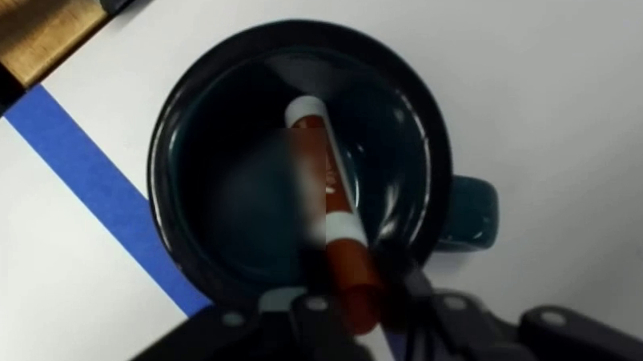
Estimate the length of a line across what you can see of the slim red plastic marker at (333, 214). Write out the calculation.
Actual size ~ 1.4 cm
Edges: (310, 222), (354, 208)
Size in the image = sqrt((354 - 310)**2 + (222 - 208)**2) = 46 px
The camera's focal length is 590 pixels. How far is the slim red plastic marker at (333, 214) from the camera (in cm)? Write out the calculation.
Depth = focal length * actual size / size in the image = 590 * 1.4 / 46 = 18.0 cm
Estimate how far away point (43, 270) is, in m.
0.278
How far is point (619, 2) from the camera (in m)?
0.304
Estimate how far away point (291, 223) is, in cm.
27.6
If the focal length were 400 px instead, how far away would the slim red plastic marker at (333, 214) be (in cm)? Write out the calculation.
Depth = focal length * actual size / size in the image = 400 * 1.4 / 46 = 12.2 cm
